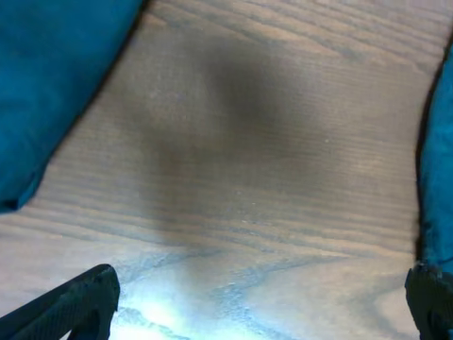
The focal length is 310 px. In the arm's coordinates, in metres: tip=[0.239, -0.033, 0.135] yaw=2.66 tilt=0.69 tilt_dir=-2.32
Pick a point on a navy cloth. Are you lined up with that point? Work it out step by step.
Navy cloth: pixel (40, 46)
Where the gripper would land if it went straight down: (222, 252)
Offset right in the picture: about -0.126 m
Offset up in the picture: about 0.131 m
Picture right, in the arm's axes = (cos(yaw), sin(yaw)) = (cos(2.66), sin(2.66)) = (-0.886, 0.463)
Picture up, in the arm's axes = (-sin(yaw), cos(yaw)) = (-0.463, -0.886)
Move = offset right * picture right + offset up * picture up = -0.126 * (-0.886, 0.463) + 0.131 * (-0.463, -0.886) = (0.051, -0.174) m
Goal = tip + move = (0.239, -0.033) + (0.051, -0.174) = (0.290, -0.207) m
Distance to move = sqrt(0.051^2 + (-0.174)^2) = 0.181 m
Lined up (within 0.02 m)? 0.181 >= 0.02, so no
